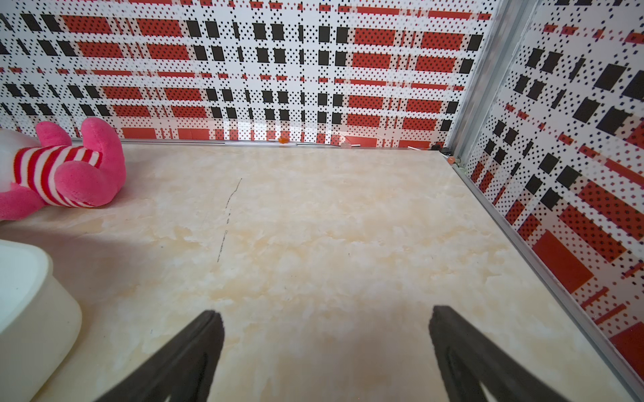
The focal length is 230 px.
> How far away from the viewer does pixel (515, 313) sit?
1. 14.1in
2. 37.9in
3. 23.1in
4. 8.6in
4
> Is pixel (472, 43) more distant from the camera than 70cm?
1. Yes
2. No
2
